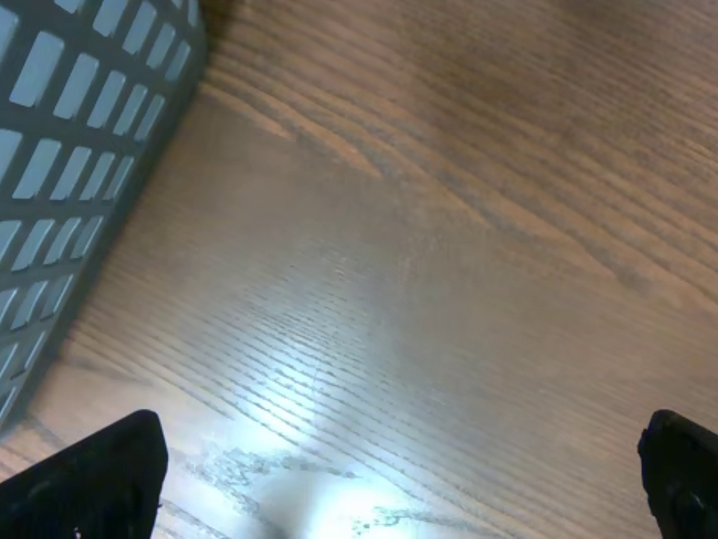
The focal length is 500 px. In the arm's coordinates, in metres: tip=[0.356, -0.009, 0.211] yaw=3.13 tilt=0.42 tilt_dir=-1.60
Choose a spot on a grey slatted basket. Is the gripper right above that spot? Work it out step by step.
Grey slatted basket: at (11, 188)
Going straight down, the gripper lands at: (392, 307)
Gap right in the picture ≈ -0.146 m
Gap up in the picture ≈ 0.057 m
Picture right, in the arm's axes = (cos(yaw), sin(yaw)) = (cos(3.13), sin(3.13)) = (-1.000, 0.012)
Picture up, in the arm's axes = (-sin(yaw), cos(yaw)) = (-0.012, -1.000)
Move = gap right × picture right + gap up × picture up = -0.146 × (-1.000, 0.012) + 0.057 × (-0.012, -1.000) = (0.145, -0.059) m
New position = tip + move = (0.356, -0.009) + (0.145, -0.059) = (0.501, -0.068) m
Distance to move = √(0.145² + (-0.059)²) = 0.157 m
Lined up (within 0.02 m)? 0.157 ≥ 0.02, so no
